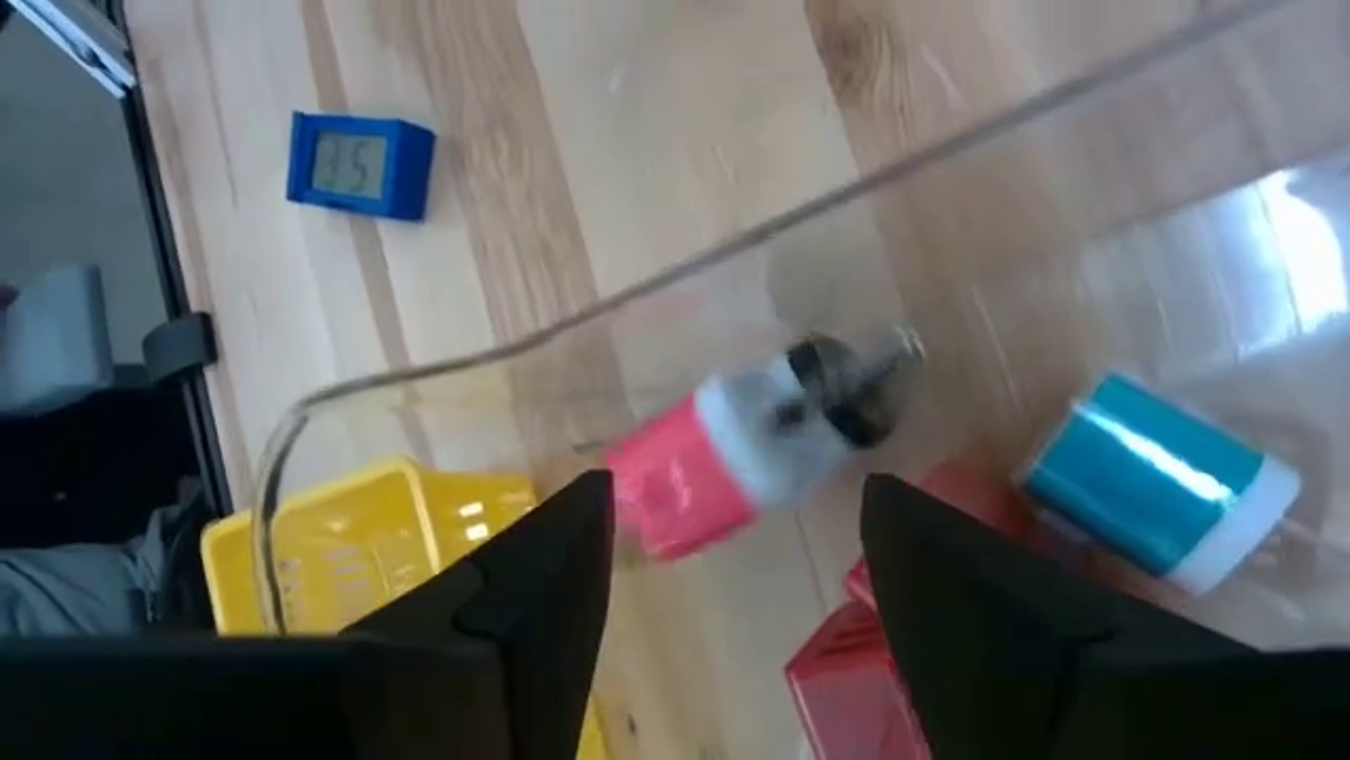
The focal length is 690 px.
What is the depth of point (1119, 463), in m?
0.127
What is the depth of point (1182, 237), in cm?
14.7
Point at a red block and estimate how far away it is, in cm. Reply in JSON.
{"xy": [851, 695], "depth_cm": 13.6}
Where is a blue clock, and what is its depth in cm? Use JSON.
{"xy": [359, 157], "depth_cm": 25.4}
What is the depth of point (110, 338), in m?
0.540
